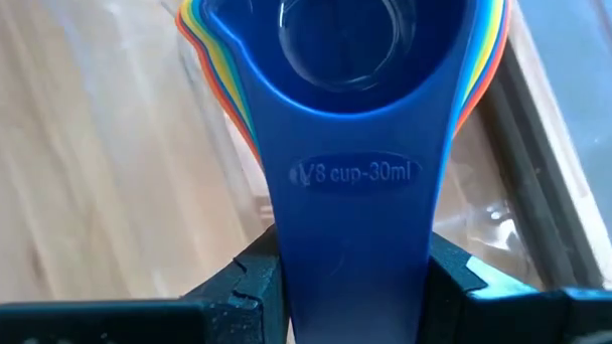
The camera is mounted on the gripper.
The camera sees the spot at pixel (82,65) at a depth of 202 mm.
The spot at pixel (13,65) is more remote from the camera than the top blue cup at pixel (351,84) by 129 mm.
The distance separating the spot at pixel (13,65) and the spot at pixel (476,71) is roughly 260 mm.
